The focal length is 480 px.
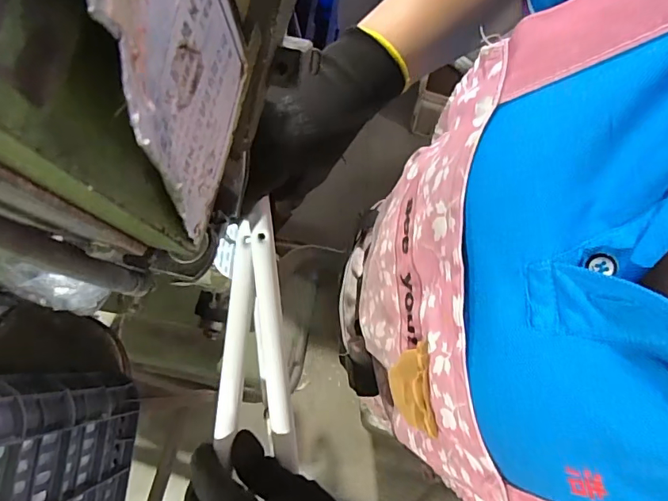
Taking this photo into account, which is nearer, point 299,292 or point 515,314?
point 515,314

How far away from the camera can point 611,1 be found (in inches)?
7.28

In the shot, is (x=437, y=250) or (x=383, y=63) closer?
(x=437, y=250)

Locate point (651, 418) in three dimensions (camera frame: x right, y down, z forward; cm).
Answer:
(10.6, 5.6, 15.9)

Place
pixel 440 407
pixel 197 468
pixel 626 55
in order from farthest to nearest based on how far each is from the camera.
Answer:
1. pixel 197 468
2. pixel 440 407
3. pixel 626 55

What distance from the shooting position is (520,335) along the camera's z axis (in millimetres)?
195

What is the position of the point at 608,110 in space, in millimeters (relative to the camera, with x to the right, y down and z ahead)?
(105, -53, 183)

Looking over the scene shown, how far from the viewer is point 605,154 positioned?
0.18 meters

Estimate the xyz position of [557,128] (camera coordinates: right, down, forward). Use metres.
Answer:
(0.091, -0.049, 0.194)

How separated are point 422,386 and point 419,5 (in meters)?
0.25

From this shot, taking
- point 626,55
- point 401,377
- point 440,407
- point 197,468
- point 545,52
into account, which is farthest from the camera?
point 197,468

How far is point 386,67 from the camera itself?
0.32 m

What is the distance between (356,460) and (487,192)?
1.27m

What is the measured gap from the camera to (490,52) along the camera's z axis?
228 millimetres

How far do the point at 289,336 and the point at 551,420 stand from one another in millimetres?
1175

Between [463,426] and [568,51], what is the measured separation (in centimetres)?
16.5

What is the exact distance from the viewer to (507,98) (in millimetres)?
210

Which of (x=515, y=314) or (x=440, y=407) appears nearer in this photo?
(x=515, y=314)

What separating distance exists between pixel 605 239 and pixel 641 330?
0.04m

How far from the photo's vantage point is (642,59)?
0.579 ft

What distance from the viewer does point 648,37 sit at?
0.17 meters

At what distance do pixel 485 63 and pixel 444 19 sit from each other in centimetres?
11.4

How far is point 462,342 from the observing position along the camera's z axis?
0.21 m
